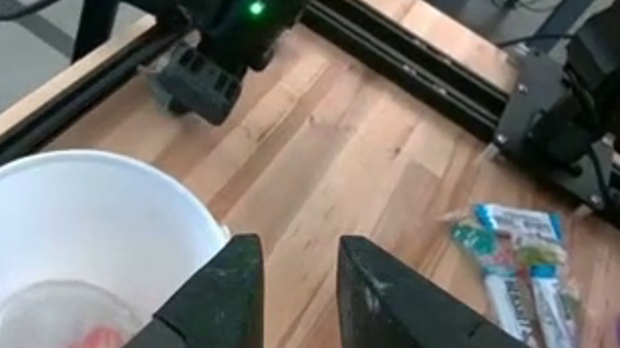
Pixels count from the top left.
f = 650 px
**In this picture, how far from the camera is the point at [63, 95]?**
50.4 cm

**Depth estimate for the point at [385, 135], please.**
64.6 cm

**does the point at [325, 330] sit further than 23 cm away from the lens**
Yes

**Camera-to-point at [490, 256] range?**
58.5 cm

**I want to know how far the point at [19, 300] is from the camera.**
39.7 cm

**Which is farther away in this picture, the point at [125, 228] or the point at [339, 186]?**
The point at [339, 186]

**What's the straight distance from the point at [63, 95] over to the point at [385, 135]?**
30.6 cm

